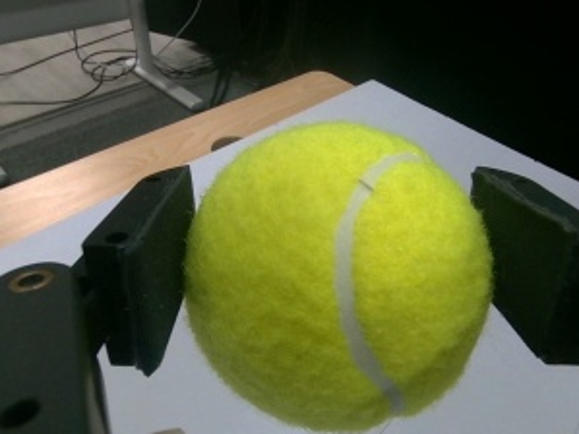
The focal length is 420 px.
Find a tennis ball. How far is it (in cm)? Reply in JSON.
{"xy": [339, 258], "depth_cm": 6.0}
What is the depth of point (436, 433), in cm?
26.4
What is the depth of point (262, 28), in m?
1.739
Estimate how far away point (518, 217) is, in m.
0.090
